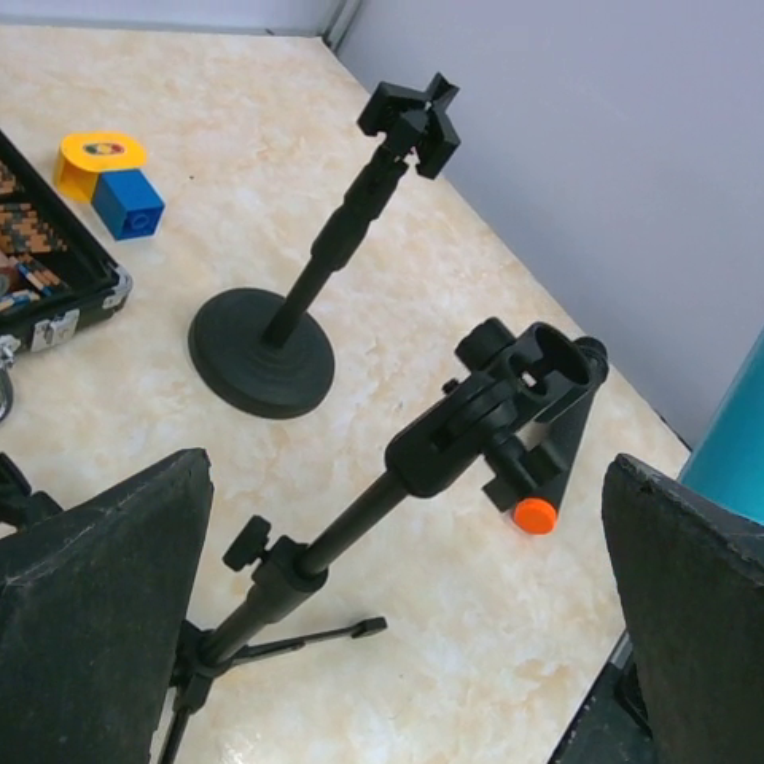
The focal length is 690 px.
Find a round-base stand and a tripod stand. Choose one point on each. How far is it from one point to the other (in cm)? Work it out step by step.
Round-base stand: pixel (272, 381), depth: about 48.1 cm
Tripod stand: pixel (549, 365), depth: about 21.9 cm
Offset across the image: about 13.6 cm
Depth offset = 48.1 - 21.9 = 26.2 cm
Distance = sqrt(offset across the image^2 + depth offset^2) = sqrt(13.6^2 + 26.2^2) = 29.5 cm
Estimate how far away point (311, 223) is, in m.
0.634
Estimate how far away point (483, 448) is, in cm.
18.0
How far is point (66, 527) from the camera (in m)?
0.099
